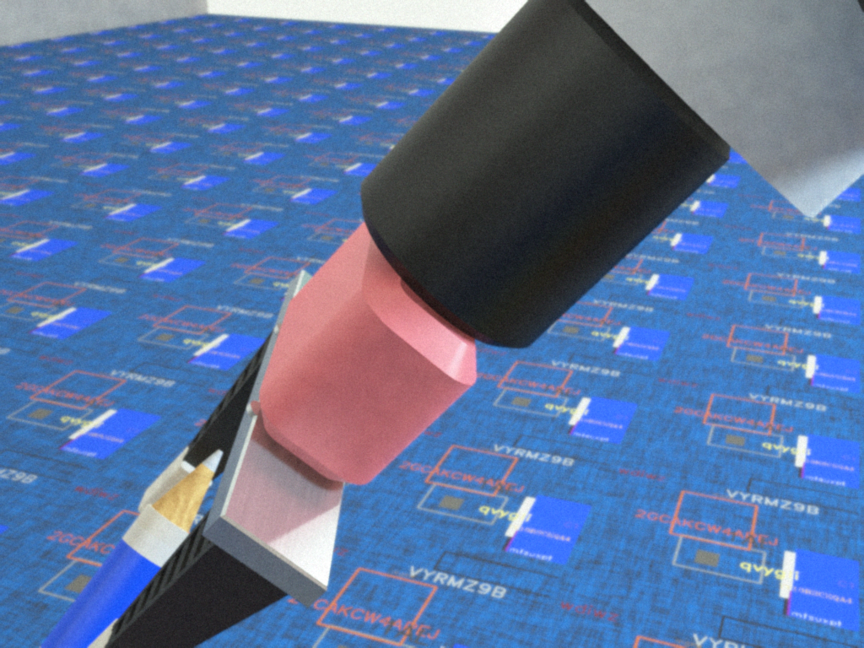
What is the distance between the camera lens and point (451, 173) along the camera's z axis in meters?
0.183

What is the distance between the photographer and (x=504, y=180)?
0.179 metres

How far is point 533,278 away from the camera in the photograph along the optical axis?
186 millimetres

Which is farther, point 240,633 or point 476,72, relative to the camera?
point 240,633

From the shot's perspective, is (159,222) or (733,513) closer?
(733,513)

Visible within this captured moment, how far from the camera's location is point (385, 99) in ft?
9.664

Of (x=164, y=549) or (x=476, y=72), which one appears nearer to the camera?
(x=476, y=72)

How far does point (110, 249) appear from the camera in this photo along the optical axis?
5.420ft

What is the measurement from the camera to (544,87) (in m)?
0.175

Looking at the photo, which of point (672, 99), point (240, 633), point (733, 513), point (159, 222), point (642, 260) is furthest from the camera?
point (159, 222)

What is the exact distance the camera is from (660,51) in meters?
0.152

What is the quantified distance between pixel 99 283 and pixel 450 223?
1408 mm

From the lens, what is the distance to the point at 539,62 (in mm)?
176

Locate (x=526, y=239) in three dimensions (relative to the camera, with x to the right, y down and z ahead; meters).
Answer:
(0.016, -0.014, 0.182)

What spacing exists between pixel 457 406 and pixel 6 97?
7.060ft

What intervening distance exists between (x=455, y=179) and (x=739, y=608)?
0.744 metres

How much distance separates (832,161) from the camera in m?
0.165

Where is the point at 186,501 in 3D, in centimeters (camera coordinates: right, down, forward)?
(-5.9, 4.2, 25.4)

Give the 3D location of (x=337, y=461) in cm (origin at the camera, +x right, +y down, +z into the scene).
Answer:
(-1.7, 2.5, 19.6)

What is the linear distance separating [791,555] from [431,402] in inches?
31.73

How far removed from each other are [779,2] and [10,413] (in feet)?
3.633

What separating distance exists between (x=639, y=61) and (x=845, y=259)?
64.64 inches

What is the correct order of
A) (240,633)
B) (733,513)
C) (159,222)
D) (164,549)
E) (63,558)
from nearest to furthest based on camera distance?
(164,549) → (240,633) → (63,558) → (733,513) → (159,222)
